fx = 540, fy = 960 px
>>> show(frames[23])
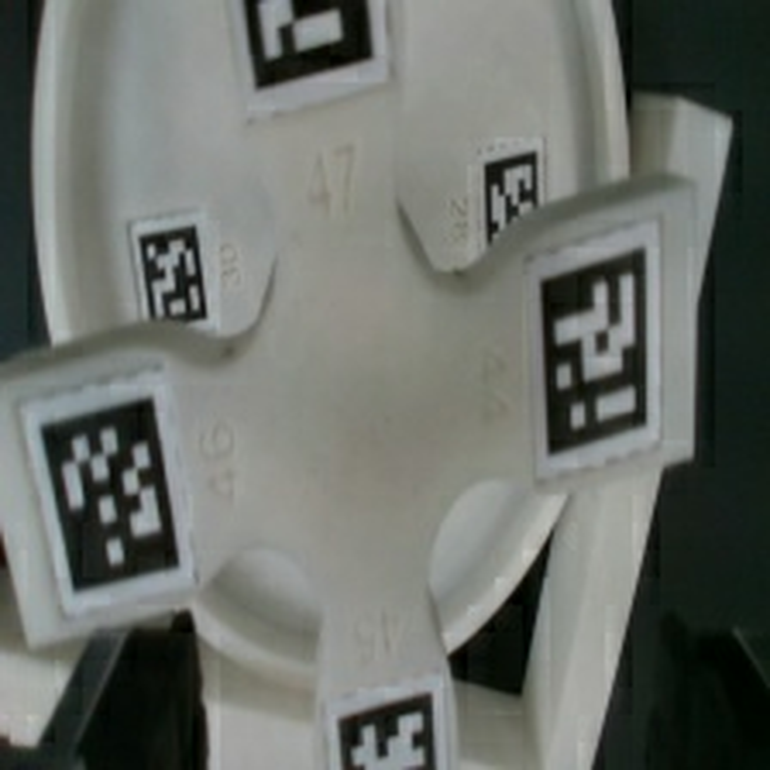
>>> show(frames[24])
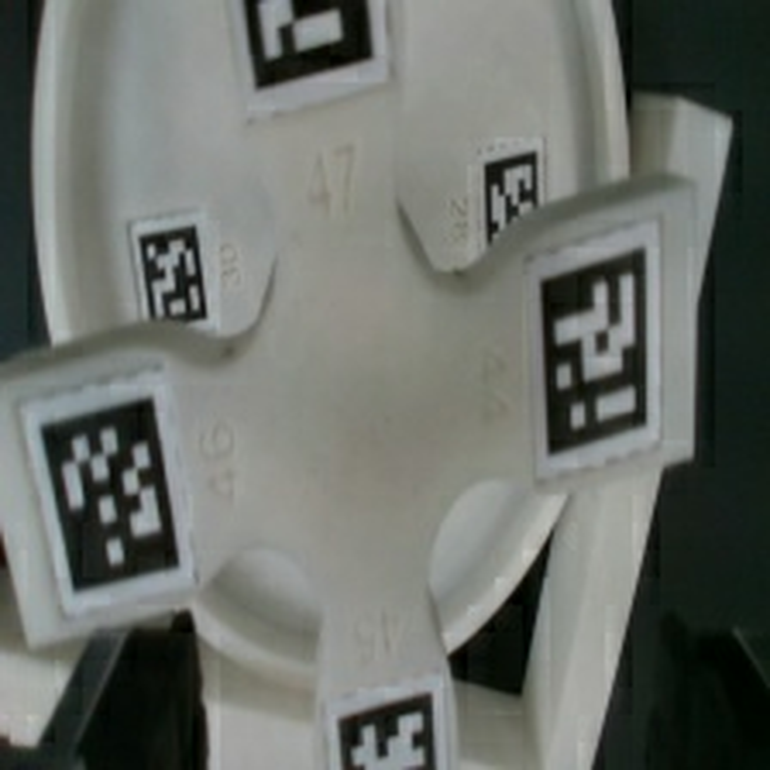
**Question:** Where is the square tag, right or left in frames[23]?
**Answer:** right

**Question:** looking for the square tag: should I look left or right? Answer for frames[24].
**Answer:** right

